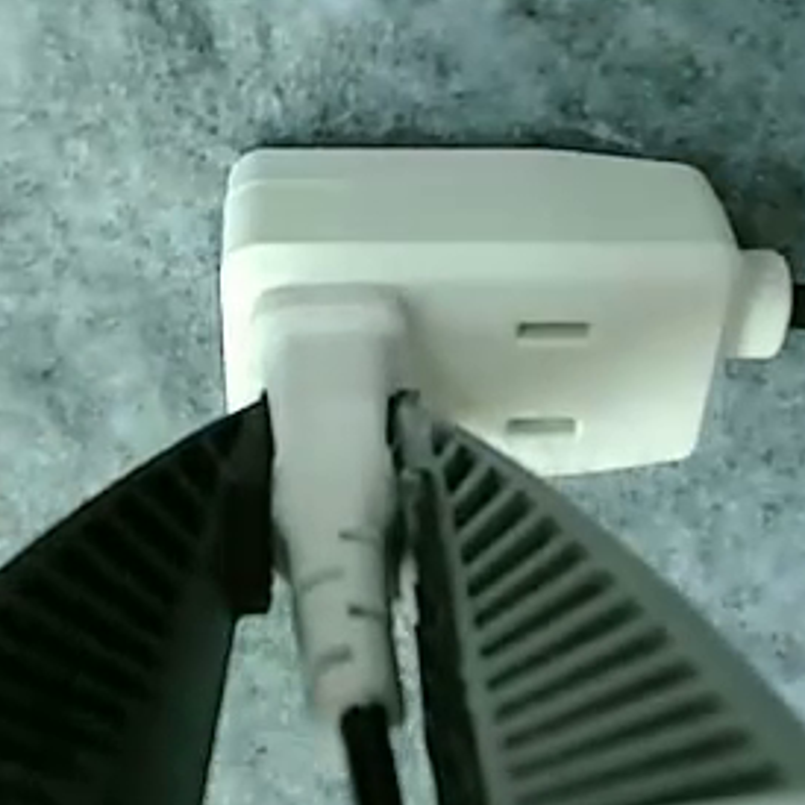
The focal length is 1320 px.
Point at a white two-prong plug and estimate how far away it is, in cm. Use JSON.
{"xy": [327, 351], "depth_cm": 12.4}
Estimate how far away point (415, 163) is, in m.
0.131
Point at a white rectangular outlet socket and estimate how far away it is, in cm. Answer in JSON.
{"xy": [550, 242], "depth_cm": 12.5}
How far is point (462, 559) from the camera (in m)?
0.102
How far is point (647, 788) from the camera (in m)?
0.079
